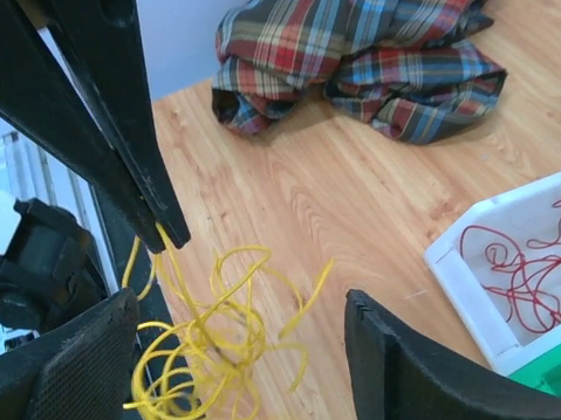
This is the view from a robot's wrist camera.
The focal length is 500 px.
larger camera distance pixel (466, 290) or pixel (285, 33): pixel (285, 33)
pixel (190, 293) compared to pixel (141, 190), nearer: pixel (141, 190)
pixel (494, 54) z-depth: 618 millimeters
